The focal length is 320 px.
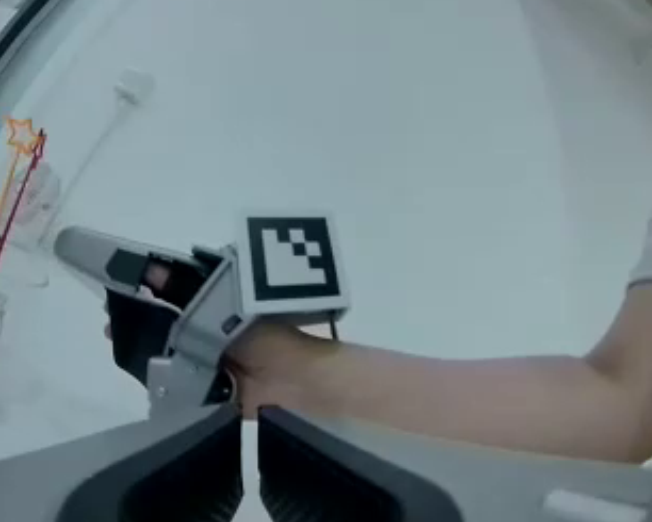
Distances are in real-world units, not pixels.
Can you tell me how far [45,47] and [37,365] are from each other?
183.7cm

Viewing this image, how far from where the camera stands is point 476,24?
0.845m

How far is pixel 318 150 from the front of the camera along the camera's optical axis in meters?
0.740

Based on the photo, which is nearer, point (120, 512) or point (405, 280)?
point (120, 512)

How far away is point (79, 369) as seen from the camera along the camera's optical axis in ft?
0.938

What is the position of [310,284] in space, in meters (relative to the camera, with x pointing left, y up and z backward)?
(0.009, -0.013, -0.184)

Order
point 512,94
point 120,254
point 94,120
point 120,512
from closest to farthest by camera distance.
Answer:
point 120,512, point 120,254, point 94,120, point 512,94

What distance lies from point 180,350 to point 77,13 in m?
2.023

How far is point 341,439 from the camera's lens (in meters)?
0.084

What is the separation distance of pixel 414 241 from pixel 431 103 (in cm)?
37.1

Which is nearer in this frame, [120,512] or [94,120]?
[120,512]

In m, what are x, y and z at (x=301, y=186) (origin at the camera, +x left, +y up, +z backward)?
(0.053, 0.171, -0.725)

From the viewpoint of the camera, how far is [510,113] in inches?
31.83

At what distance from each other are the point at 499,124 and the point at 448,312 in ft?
1.680

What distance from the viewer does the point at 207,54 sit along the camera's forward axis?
0.750m

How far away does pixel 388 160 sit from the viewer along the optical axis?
0.753 m

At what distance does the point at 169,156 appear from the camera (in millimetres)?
703

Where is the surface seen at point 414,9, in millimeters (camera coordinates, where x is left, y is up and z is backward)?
(-299, 746, -831)

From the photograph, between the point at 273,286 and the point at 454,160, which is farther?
the point at 454,160

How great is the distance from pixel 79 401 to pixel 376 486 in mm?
311

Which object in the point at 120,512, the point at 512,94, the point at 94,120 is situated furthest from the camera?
the point at 512,94

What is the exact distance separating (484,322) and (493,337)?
0.041m

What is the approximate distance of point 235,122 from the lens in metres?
0.731
